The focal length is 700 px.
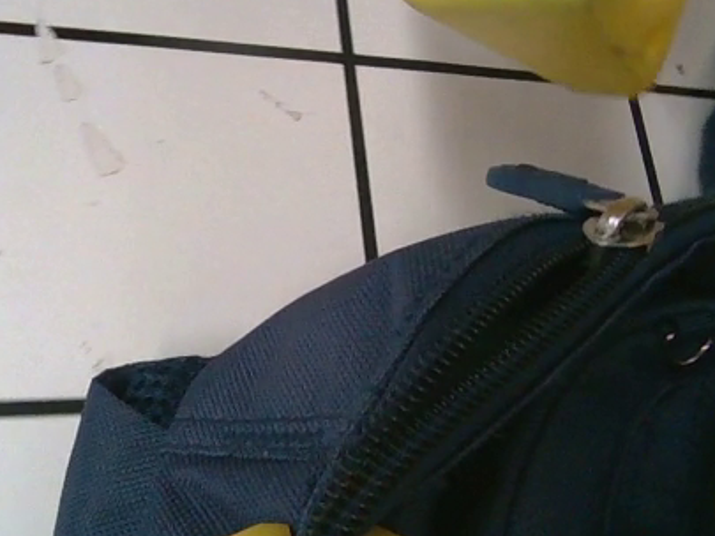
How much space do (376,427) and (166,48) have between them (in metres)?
0.143

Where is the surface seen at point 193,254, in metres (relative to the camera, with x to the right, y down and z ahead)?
(-0.042, -0.003, 0.174)

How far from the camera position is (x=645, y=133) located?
241 mm

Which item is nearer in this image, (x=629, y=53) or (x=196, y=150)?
(x=629, y=53)

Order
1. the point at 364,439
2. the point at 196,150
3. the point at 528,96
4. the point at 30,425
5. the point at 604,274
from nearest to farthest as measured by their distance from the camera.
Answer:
1. the point at 364,439
2. the point at 604,274
3. the point at 30,425
4. the point at 196,150
5. the point at 528,96

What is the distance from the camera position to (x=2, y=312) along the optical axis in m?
0.153

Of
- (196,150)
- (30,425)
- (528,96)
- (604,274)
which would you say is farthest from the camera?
(528,96)

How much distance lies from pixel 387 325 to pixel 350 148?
4.21 inches

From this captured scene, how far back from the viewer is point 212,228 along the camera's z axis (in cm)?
17.8

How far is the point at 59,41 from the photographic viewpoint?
181mm

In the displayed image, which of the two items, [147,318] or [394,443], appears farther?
[147,318]

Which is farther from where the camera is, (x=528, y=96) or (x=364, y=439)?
(x=528, y=96)

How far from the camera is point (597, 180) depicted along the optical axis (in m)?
0.227

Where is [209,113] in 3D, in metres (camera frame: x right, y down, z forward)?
(-0.040, -0.042, 0.189)

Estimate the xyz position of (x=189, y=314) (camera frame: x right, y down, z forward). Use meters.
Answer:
(-0.041, 0.012, 0.169)

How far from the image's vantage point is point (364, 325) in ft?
0.350

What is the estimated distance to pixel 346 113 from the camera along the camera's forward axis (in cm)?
20.4

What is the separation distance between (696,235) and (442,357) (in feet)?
0.194

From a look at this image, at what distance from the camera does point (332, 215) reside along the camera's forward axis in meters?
0.191

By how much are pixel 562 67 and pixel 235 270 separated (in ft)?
0.314

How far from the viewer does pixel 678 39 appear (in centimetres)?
26.2

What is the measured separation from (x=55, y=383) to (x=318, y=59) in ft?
0.387

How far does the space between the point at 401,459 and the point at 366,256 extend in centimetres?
11.0
